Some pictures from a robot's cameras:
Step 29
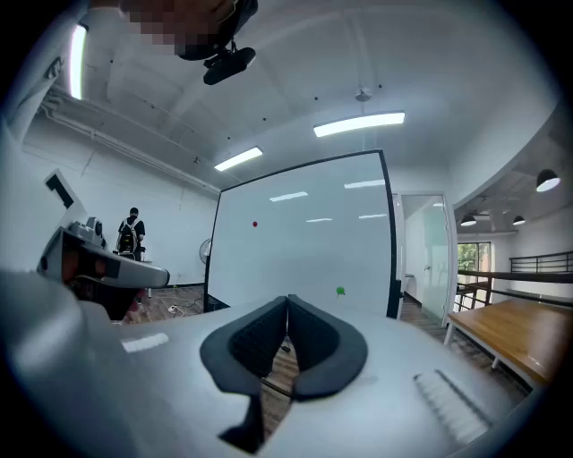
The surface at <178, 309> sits 1.7m from the camera.
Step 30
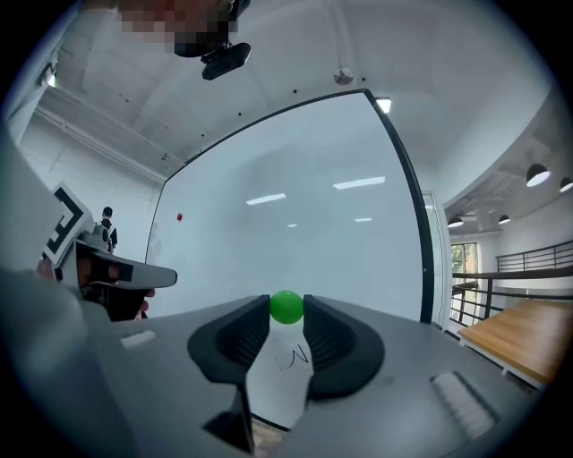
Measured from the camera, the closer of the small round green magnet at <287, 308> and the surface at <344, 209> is the small round green magnet at <287, 308>.
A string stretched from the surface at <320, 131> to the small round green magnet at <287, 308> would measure 0.4m.
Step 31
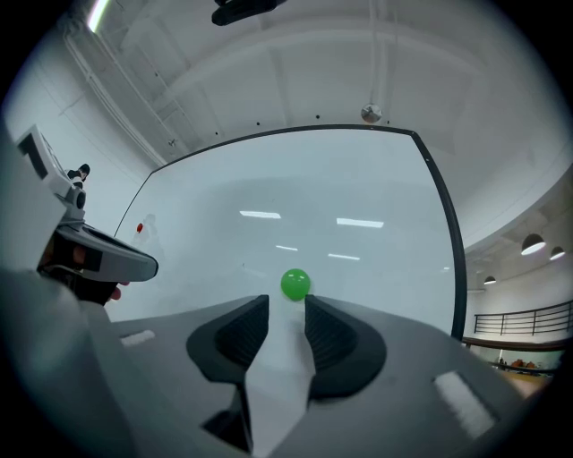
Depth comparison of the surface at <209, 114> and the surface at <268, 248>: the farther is the surface at <209, 114>.
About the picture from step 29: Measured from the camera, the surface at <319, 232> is 0.6m away.
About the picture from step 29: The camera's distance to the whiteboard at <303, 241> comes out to 0.6m.
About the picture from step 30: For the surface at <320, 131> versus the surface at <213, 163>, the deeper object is the surface at <213, 163>.
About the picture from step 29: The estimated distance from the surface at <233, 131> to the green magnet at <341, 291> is 3.3m.
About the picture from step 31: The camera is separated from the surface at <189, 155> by 0.4m.
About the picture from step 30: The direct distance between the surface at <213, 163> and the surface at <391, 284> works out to 0.6m.
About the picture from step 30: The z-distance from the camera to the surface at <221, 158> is 0.4m.
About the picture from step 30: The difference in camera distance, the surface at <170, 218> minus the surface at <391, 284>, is 0.3m.
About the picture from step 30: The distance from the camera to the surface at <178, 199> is 0.5m.
